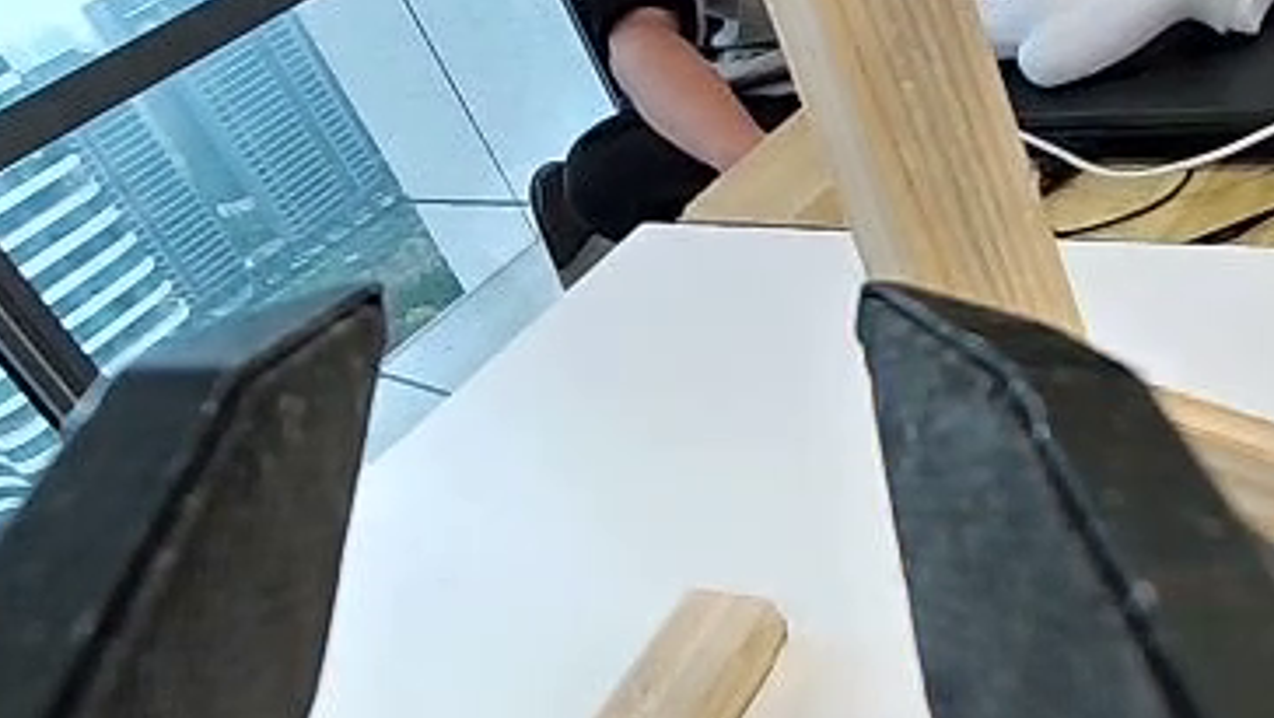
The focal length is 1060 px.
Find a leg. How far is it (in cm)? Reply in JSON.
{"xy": [904, 82], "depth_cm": 20.5}
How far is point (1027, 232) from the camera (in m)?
0.22
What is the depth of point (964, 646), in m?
0.08
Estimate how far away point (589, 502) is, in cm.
47.5
